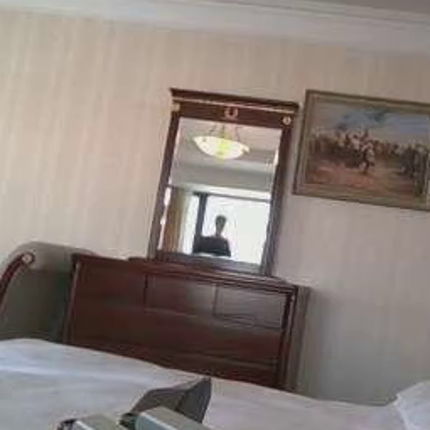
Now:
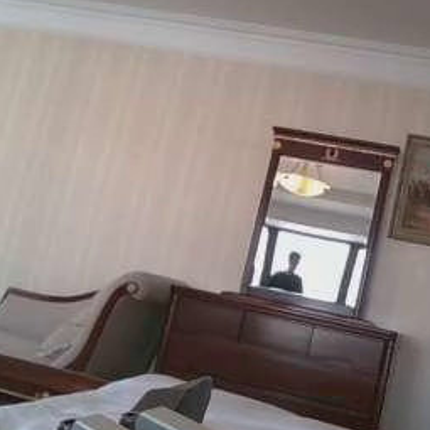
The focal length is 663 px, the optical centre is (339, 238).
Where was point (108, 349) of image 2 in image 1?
[10, 323]
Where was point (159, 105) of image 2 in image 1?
[53, 72]
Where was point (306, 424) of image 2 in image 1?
[161, 374]
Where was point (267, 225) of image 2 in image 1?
[171, 187]
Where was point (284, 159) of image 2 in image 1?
[185, 121]
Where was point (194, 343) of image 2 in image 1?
[99, 310]
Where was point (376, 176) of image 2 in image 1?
[277, 133]
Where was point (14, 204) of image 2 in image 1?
out of view
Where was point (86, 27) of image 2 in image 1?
out of view
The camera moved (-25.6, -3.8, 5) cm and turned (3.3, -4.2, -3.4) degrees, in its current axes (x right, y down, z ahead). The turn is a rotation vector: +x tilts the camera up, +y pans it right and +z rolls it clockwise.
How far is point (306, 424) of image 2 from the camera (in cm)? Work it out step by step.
Same point in image 1: (161, 374)
Lens distortion: small
Without the rotation = (161, 374) rotated by (-3.3, 4.2, 3.4) degrees = (201, 402)
Parallax in x = 201 − 306 = -105 px
Pixels from centre = 201 − 339 = -138 px
Depth = (focal length × move right − pixels from centre × move ahead) ÷ parallax = (663 × (-25.6) − (-138) × 5) ÷ (-105) = (-16972.8 − (-690)) ÷ (-105) = -16282.8 ÷ (-105) = 155.1 cm
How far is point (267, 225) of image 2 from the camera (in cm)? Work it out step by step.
Same point in image 1: (171, 187)
Lens distortion: small
Without the rotation = (171, 187) rotated by (-3.3, 4.2, 3.4) degrees = (224, 218)
Parallax in x = 224 − 267 = -43 px
Pixels from centre = 224 − 339 = -115 px
Depth = (focal length × move right − pixels from centre × move ahead) ÷ parallax = (663 × (-25.6) − (-115) × 5) ÷ (-43) = (-16972.8 − (-575)) ÷ (-43) = -16397.8 ÷ (-43) = 381.3 cm
